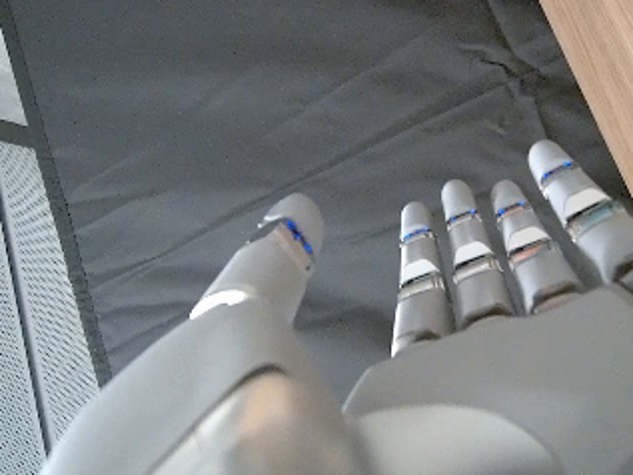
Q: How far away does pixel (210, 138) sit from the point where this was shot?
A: 693 mm, roughly.
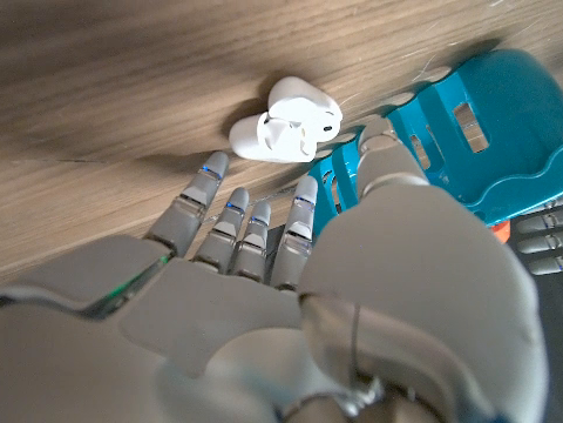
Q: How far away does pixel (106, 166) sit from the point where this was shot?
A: 142 mm, roughly.
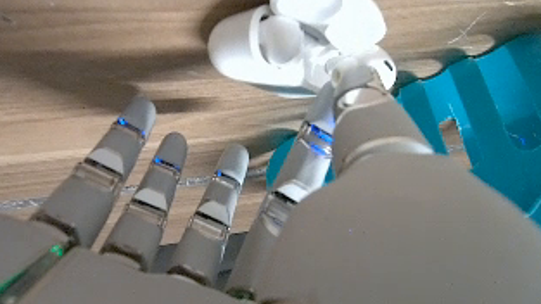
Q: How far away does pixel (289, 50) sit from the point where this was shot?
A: 137 mm, roughly.
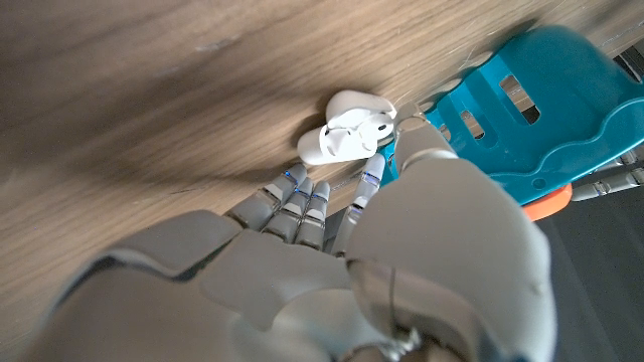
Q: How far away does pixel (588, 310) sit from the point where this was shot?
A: 528 mm, roughly.
